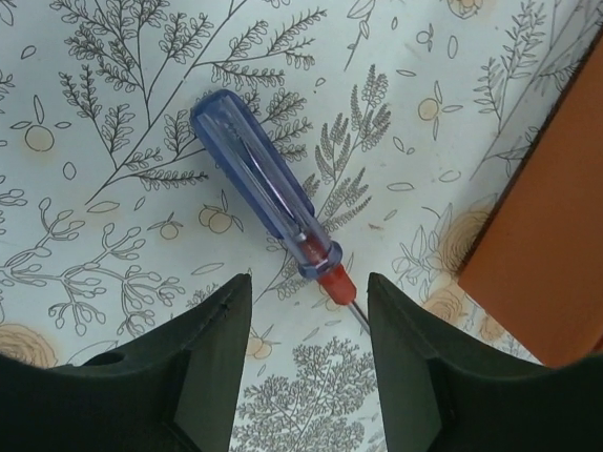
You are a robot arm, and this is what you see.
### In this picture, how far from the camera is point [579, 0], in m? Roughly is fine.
0.17

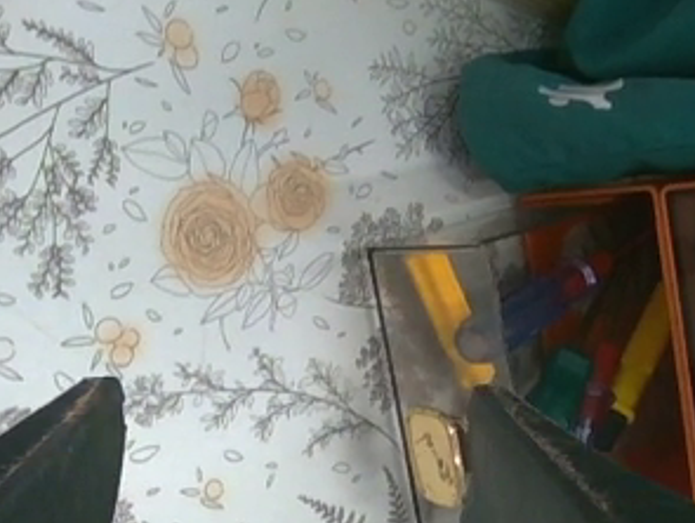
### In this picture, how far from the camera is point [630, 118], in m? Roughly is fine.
0.34

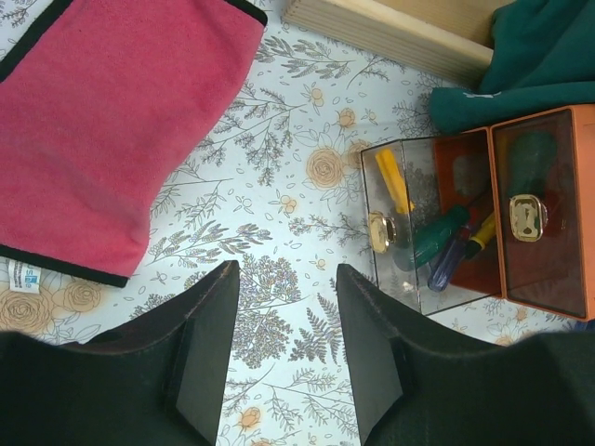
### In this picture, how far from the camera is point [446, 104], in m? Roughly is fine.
0.35

